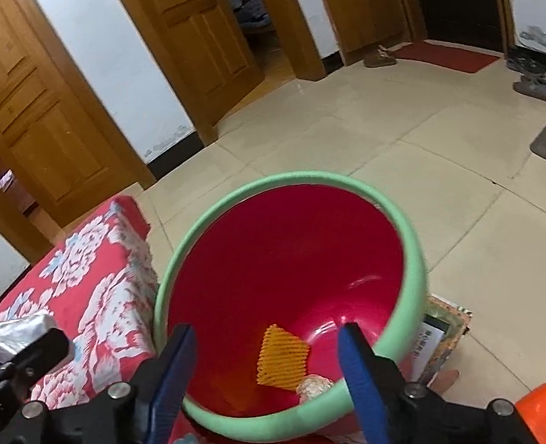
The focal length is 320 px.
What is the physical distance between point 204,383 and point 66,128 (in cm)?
192.7

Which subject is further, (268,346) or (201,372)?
(268,346)

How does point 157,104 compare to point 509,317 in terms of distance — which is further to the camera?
point 157,104

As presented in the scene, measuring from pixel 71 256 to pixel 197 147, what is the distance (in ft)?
5.053

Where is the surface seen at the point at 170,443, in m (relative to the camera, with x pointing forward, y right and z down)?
(0.147, -0.061, 0.130)

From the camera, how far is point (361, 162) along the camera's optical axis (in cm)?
118.8

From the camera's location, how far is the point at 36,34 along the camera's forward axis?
1057 mm

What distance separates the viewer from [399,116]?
1.332 meters

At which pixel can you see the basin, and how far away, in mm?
(295, 180), 311 mm

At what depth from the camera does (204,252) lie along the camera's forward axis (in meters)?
0.334

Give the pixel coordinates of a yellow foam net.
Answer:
(283, 355)

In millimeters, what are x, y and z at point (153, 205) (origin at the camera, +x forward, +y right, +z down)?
(1601, -635, -98)

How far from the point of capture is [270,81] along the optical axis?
7.712 feet

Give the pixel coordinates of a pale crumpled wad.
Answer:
(313, 389)

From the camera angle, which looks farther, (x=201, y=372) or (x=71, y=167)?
(x=71, y=167)

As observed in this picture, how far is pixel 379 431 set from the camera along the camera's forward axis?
0.065m

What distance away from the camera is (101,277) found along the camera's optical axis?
11.92 inches

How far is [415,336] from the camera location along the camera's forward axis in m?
0.167

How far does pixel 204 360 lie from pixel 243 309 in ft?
0.298

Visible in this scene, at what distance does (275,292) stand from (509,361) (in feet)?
1.841

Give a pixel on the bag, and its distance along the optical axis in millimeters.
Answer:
(13, 330), 141 millimeters
